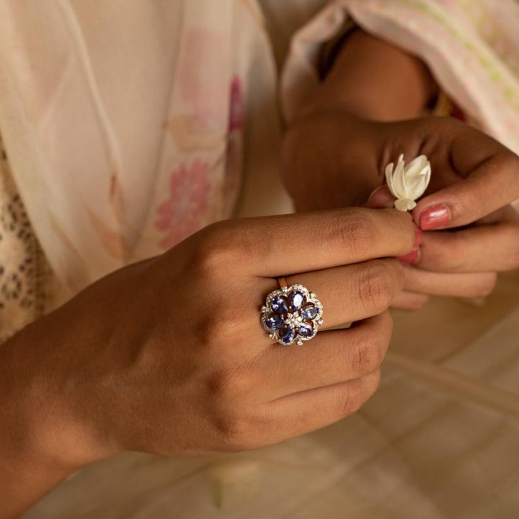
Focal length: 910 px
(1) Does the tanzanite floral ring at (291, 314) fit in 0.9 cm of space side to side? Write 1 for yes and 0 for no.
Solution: 0
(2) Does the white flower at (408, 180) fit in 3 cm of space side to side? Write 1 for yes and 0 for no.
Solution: 1
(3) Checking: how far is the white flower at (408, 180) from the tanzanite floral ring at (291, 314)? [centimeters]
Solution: Approximately 7.0 cm.
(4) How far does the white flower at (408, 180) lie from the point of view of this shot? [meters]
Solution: Roughly 0.320 m from the viewpoint.
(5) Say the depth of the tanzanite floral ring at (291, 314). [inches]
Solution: It's about 11.3 in away.
